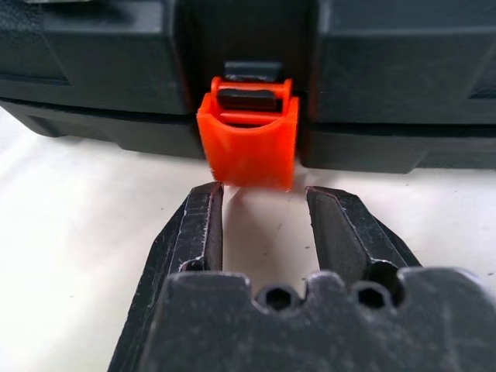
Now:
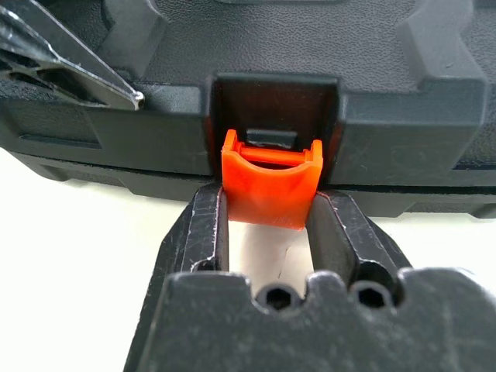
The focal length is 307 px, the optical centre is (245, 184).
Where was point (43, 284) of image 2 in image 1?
[30, 241]
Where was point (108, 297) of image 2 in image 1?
[94, 255]
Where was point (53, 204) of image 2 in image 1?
[46, 164]
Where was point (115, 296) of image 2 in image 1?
[101, 254]
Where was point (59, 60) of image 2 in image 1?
out of view
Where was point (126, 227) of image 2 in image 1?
[116, 186]
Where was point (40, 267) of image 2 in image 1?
[29, 225]
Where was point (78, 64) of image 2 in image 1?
out of view
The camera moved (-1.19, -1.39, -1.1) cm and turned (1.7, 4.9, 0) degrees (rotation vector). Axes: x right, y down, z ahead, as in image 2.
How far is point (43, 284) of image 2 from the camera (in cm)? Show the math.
Same point in image 1: (30, 241)
Lens distortion: small
Without the rotation = (30, 241) rotated by (-1.7, -4.9, 0) degrees = (-13, 255)
Disparity in x = -13 - 43 = -56 px
Pixels from centre = -13 - 245 = -258 px
Depth = (focal length * move right - pixels from centre * move ahead) / disparity = (307 * (-1.19) - (-258) * (-1.1)) / (-56) = (-365.33 - 283.8) / (-56) = -649.13 / (-56) = 11.6 cm
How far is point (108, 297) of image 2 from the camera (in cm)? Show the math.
Same point in image 1: (94, 255)
Lens distortion: small
Without the rotation = (94, 255) rotated by (-1.7, -4.9, 0) degrees = (59, 268)
Disparity in x = 59 - 108 = -49 px
Pixels from centre = 59 - 245 = -186 px
Depth = (focal length * move right - pixels from centre * move ahead) / disparity = (307 * (-1.19) - (-186) * (-1.1)) / (-49) = (-365.33 - 204.6) / (-49) = -569.93 / (-49) = 11.6 cm
